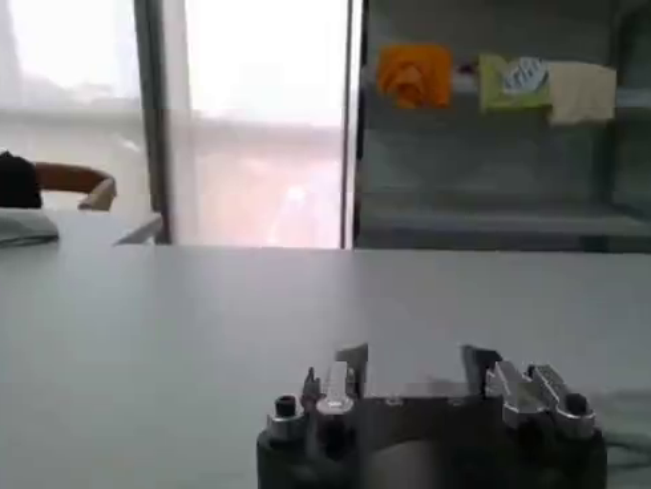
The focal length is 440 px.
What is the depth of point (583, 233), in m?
1.250
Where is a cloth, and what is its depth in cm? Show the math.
Pixel: (413, 68)
Edges: (377, 76), (451, 76)
Span in pixels = 451 - 377 = 74 px
Physical span ≈ 18.3 cm
Depth = focal length · physical span / span in pixels = 440 · 18.3 / 74 = 108.8 cm
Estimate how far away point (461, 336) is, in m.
0.394
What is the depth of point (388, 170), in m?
1.505
